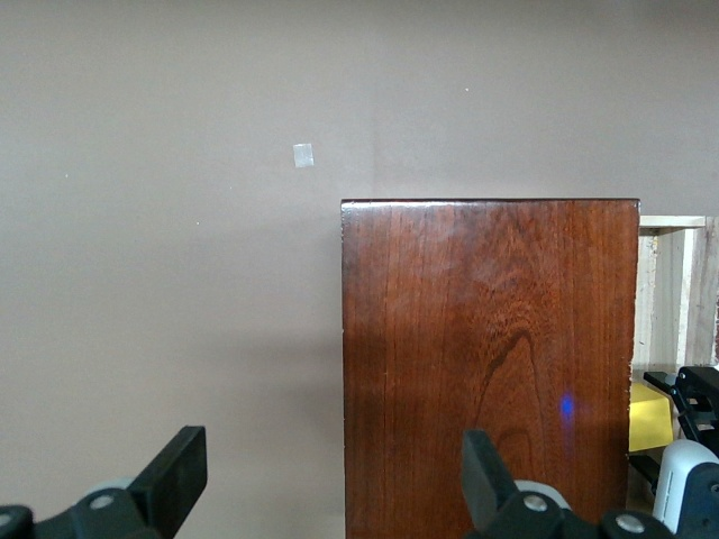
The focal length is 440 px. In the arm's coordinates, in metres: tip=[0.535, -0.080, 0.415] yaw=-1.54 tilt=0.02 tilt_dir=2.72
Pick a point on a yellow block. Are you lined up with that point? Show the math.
Yellow block: pixel (649, 409)
Where the gripper would land: (354, 318)
Offset right in the image ≈ 0.287 m
Offset up in the image ≈ -0.106 m
Image right, in the arm's axes = (cos(yaw), sin(yaw)) = (cos(-1.54), sin(-1.54)) = (0.031, -1.000)
Image up, in the arm's axes = (-sin(yaw), cos(yaw)) = (1.000, 0.031)
Move = offset right · image right + offset up · image up = 0.287 · (0.031, -1.000) + (-0.106) · (1.000, 0.031) = (-0.097, -0.290) m
New position = tip + move = (0.535, -0.080) + (-0.097, -0.290) = (0.438, -0.370) m
Distance to move = √((-0.097)² + (-0.290)²) = 0.306 m
Lined up (within 0.02 m)? 0.306 ≥ 0.02, so no
